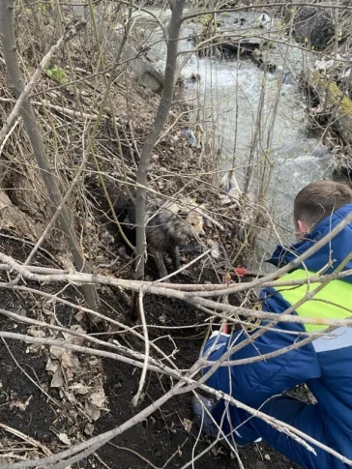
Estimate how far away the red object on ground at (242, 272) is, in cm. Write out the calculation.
Edges: (234, 272), (248, 272)
Actual size ≈ 11.0 cm
Size in the image = 248 − 234 = 14 px
Focal length ≈ 450 px
Depth = focal length × actual size ÷ size in the image = 450 × 11.0 ÷ 14 = 353.6 cm
